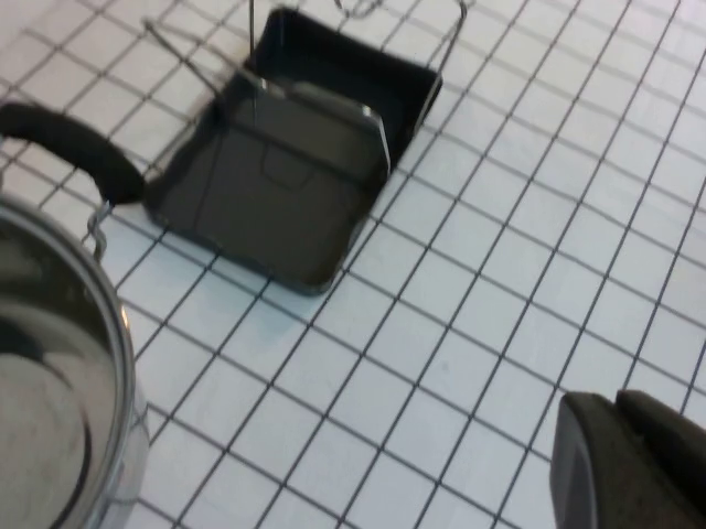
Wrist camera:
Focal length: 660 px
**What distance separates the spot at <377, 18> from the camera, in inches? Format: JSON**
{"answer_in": 22.6}

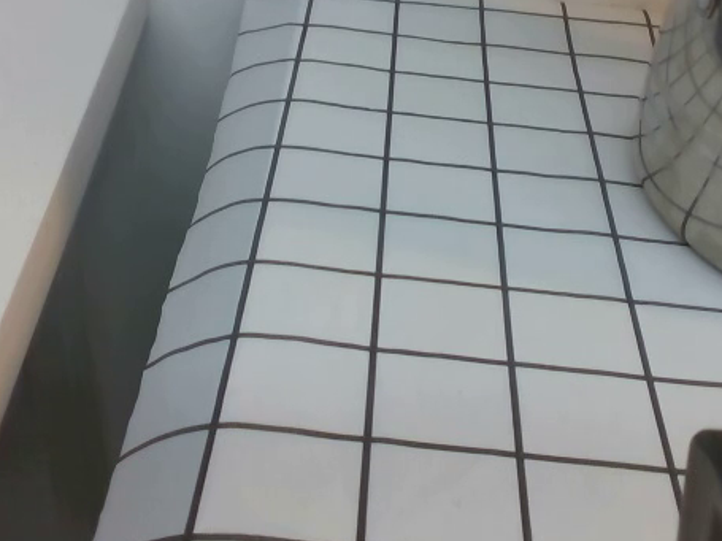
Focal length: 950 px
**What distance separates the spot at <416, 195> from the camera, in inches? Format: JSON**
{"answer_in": 15.9}

